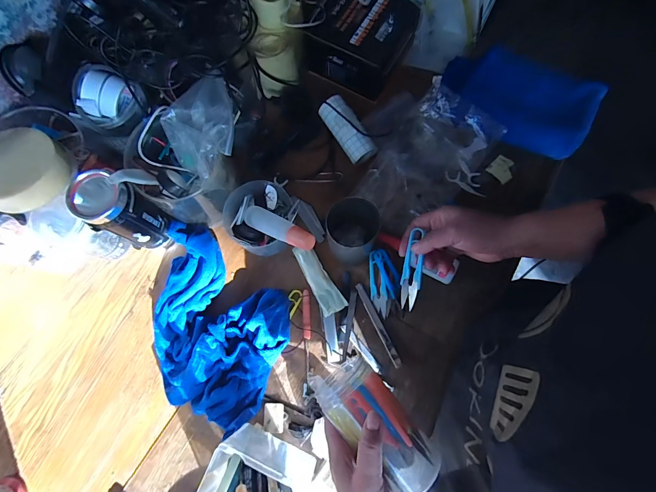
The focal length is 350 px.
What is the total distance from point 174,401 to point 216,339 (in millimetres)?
101

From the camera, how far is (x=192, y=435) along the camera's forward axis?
468 millimetres

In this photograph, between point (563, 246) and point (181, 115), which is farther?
point (181, 115)

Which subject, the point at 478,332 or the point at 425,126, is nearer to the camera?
the point at 478,332

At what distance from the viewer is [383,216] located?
1.735ft

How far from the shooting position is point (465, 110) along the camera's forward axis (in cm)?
50.0

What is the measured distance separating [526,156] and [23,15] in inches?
27.66

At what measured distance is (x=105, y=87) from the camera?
1.465ft

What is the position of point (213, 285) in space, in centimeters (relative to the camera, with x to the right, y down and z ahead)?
(-16.1, 5.5, 48.9)

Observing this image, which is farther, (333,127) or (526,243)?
(333,127)

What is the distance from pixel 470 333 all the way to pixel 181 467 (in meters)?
0.408

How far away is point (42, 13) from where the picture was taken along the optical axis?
447 mm

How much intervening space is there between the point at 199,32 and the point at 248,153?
0.170 metres

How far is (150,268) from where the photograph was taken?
529 millimetres

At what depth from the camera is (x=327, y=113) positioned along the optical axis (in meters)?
0.523

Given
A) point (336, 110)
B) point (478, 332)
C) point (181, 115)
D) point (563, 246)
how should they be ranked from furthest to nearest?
point (336, 110) → point (181, 115) → point (478, 332) → point (563, 246)

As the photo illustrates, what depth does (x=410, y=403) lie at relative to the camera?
46.0 cm

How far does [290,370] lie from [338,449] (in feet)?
0.562

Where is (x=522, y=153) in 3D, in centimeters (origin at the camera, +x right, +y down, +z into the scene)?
(29.8, -14.2, 53.5)

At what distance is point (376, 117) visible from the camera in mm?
559

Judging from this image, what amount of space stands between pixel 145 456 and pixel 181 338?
0.518 ft

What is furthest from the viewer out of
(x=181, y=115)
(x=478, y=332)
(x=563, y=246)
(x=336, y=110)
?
(x=336, y=110)

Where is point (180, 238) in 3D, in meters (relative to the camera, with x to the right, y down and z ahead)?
(-0.210, -0.011, 0.497)
